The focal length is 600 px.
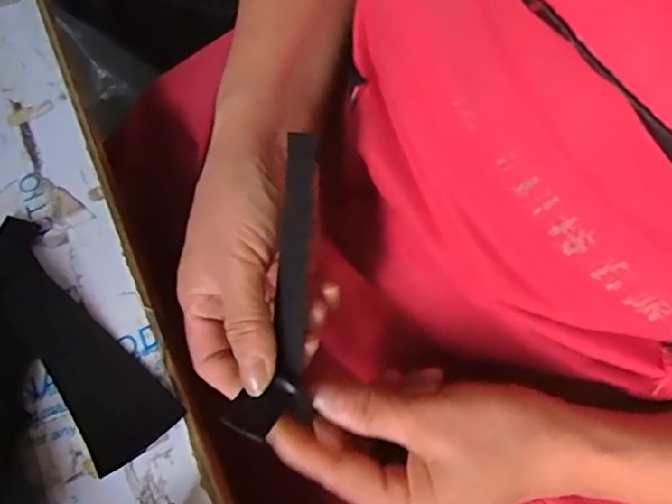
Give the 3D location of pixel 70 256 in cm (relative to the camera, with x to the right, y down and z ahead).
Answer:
(-15.2, 0.3, 34.2)

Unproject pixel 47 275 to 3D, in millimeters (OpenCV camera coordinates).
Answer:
(-163, 13, 337)

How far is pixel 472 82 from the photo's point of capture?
250 mm

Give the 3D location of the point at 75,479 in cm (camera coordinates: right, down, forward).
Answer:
(-13.2, 11.5, 30.2)

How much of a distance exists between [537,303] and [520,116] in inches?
3.37

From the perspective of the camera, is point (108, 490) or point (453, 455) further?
point (108, 490)

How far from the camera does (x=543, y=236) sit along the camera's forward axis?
25.0cm

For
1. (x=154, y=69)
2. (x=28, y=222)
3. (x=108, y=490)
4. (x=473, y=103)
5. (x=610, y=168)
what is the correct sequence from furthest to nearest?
(x=154, y=69) > (x=28, y=222) > (x=108, y=490) > (x=473, y=103) > (x=610, y=168)

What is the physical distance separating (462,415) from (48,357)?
220 millimetres

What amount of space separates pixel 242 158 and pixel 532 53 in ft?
0.434

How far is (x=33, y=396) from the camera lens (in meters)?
0.316

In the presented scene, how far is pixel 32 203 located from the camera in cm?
35.3

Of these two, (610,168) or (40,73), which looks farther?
(40,73)

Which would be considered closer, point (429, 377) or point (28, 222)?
point (429, 377)

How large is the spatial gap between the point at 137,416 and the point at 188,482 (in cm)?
4.2

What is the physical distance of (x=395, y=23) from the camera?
27.9cm

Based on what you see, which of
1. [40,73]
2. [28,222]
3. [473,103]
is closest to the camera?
[473,103]

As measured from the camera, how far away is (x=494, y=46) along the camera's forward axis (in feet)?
0.787

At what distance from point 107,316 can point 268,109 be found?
0.474ft

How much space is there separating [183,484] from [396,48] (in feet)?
0.776

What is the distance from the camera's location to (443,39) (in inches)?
10.18

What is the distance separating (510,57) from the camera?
0.235 metres

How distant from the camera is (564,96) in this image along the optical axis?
0.224 meters
